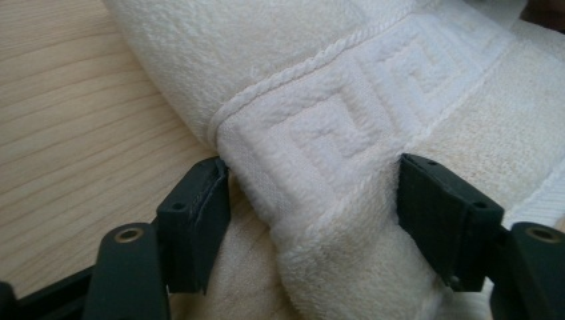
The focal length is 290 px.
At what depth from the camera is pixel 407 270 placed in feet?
0.279

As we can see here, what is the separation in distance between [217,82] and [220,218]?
0.136ft

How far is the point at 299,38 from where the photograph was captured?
0.099 meters

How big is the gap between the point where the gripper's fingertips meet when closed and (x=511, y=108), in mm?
112

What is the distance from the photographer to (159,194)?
10.5 centimetres

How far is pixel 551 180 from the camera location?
115 millimetres

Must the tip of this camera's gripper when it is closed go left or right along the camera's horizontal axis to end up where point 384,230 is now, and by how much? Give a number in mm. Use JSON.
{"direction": "right", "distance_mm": 22}

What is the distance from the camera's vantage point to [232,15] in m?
0.094

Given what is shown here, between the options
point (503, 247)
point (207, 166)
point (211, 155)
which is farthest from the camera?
point (211, 155)

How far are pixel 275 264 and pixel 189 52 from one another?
0.076 metres

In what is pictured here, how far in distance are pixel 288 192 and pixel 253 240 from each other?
0.029m

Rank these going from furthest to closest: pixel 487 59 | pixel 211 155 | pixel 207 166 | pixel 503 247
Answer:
1. pixel 487 59
2. pixel 211 155
3. pixel 207 166
4. pixel 503 247

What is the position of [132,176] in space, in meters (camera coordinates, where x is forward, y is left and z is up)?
(0.106, 0.055, -0.006)

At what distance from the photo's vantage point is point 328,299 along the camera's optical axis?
7.9 centimetres

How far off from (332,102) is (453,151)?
0.180 ft

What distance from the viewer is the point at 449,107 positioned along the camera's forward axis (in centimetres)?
12.8

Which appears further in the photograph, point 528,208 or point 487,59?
point 487,59

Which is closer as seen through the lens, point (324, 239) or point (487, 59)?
point (324, 239)

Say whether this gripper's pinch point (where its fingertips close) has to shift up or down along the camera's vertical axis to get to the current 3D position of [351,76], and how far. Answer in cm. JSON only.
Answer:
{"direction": "up", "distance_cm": 3.7}

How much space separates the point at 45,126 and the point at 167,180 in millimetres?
51

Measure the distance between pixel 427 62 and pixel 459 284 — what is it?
4.08 inches

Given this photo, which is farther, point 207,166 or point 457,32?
point 457,32

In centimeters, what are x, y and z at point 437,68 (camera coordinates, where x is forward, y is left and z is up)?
(13.8, -7.4, 4.4)

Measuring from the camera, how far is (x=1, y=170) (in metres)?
0.098

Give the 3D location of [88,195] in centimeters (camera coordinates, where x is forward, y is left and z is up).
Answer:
(10.0, 6.7, -1.2)

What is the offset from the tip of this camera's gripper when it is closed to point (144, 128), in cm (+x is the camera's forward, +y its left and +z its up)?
(0.3, 6.5, 2.0)

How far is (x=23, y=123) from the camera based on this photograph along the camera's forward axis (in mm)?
107
